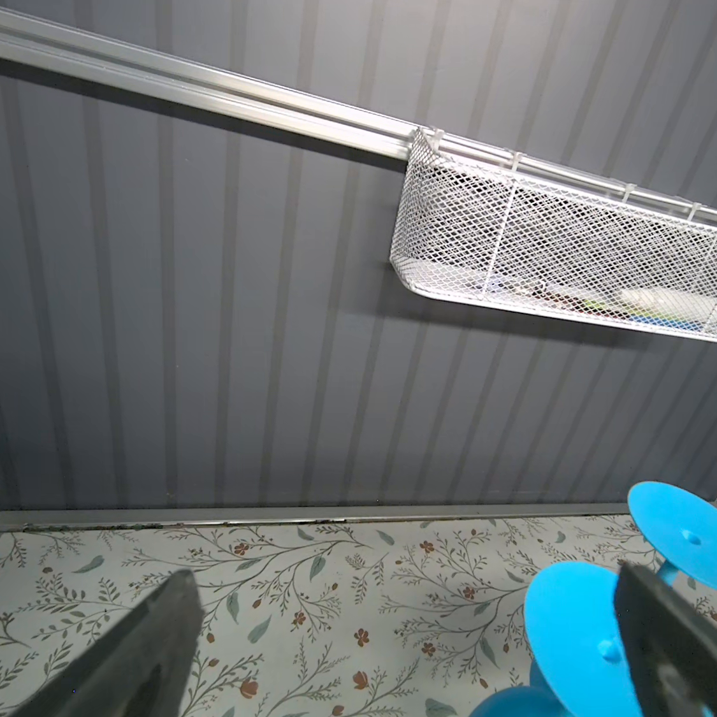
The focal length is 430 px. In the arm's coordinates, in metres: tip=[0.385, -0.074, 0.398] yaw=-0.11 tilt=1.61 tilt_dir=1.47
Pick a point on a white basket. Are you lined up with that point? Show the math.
White basket: pixel (507, 241)
Going straight down, the gripper lands: below the image
Gap right in the image: about 0.083 m
Gap up in the image: about 0.297 m
Image right, in the arm's axes = (cos(yaw), sin(yaw)) = (cos(-0.11), sin(-0.11)) = (0.994, -0.110)
Image up, in the arm's axes = (-sin(yaw), cos(yaw)) = (0.110, 0.994)
Move = gap right * image right + gap up * image up = 0.083 * (0.994, -0.110) + 0.297 * (0.110, 0.994) = (0.115, 0.286) m
Target = tip + move = (0.385, -0.074) + (0.115, 0.286) = (0.500, 0.212) m
Length of the move = sqrt(0.115^2 + 0.286^2) = 0.308 m
Lined up (within 0.02 m)? 0.308 >= 0.02, so no
